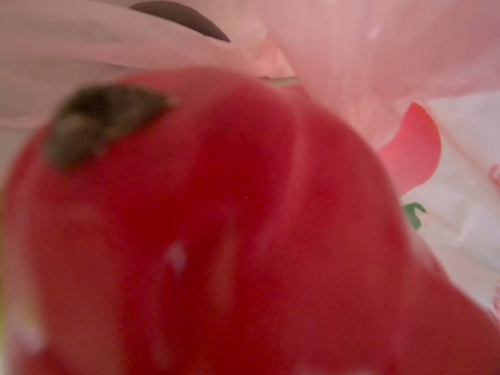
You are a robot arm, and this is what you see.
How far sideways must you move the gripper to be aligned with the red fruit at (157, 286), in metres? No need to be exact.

I'd say 0.04 m left.

